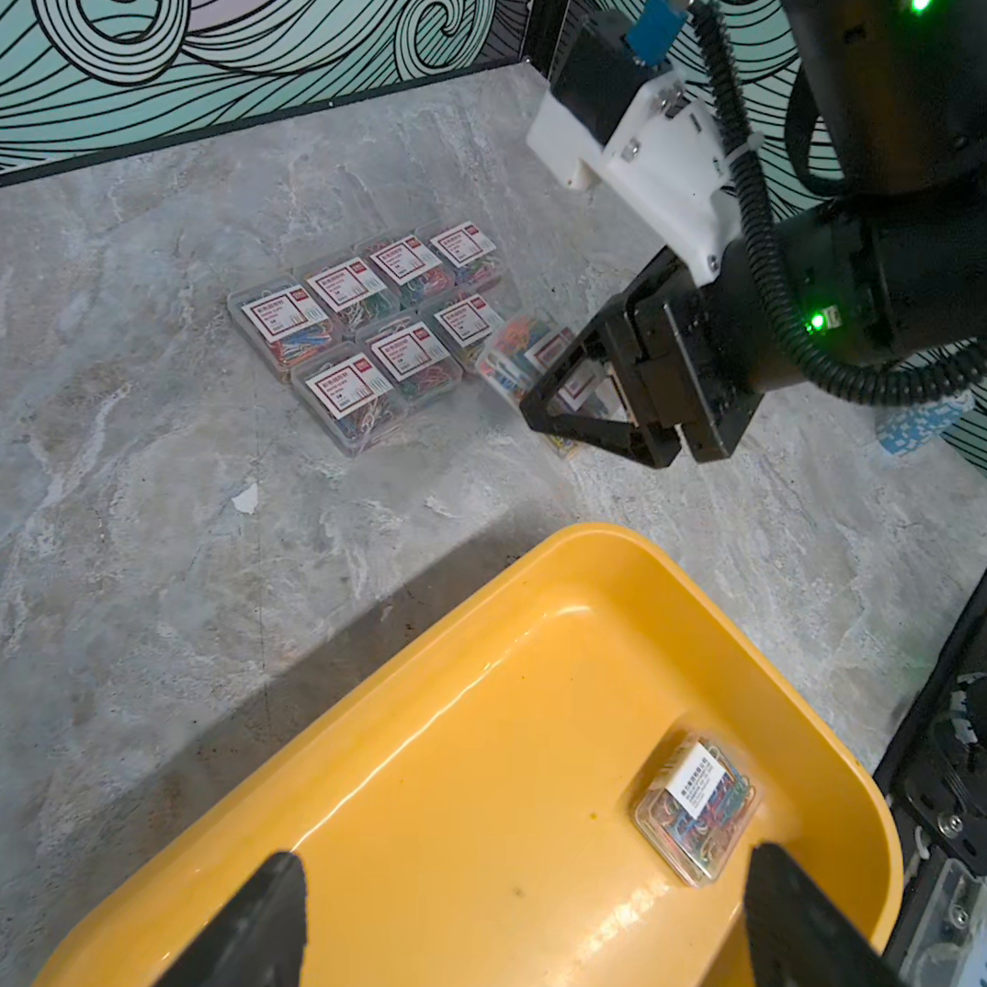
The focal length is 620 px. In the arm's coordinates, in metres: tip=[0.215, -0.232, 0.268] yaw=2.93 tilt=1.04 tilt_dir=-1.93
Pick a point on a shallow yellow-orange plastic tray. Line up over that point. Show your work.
Shallow yellow-orange plastic tray: pixel (495, 901)
Where the gripper would land: (400, 905)
Error right in the picture ~ 0.048 m
Error up in the picture ~ 0.002 m
Picture right, in the arm's axes = (cos(yaw), sin(yaw)) = (cos(2.93), sin(2.93)) = (-0.978, 0.210)
Picture up, in the arm's axes = (-sin(yaw), cos(yaw)) = (-0.210, -0.978)
Move = error right * picture right + error up * picture up = 0.048 * (-0.978, 0.210) + 0.002 * (-0.210, -0.978) = (-0.047, 0.008) m
Goal = tip + move = (0.215, -0.232) + (-0.047, 0.008) = (0.168, -0.224) m
Length of the move = sqrt((-0.047)**2 + 0.008**2) = 0.048 m
Lined up before moving (within 0.02 m)? 0.048 >= 0.02, so no
